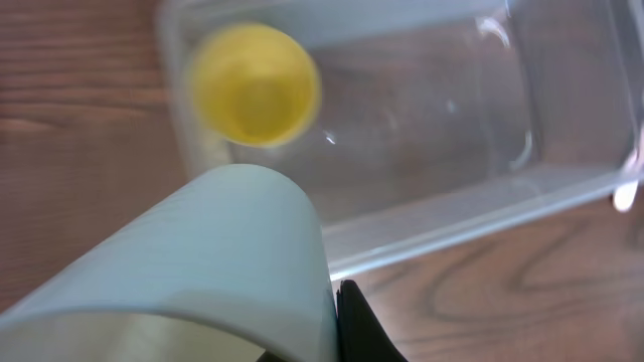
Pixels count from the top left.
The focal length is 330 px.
Identify the one closer to the camera: the spot at pixel column 559, row 205 or the spot at pixel column 85, row 28. Answer: The closer one is the spot at pixel column 85, row 28.
What's the camera's distance to the spot at pixel column 558, row 221? Answer: About 335 millimeters.
For this image, determine the depth of the spot at pixel column 397, row 207. Answer: The camera is 307 millimeters from the spot at pixel column 397, row 207.
What distance is the spot at pixel column 396, row 256 from the camera at? Answer: Depth: 309 millimeters.
Estimate the distance between the camera and the spot at pixel column 434, row 63. Answer: 308 millimeters.
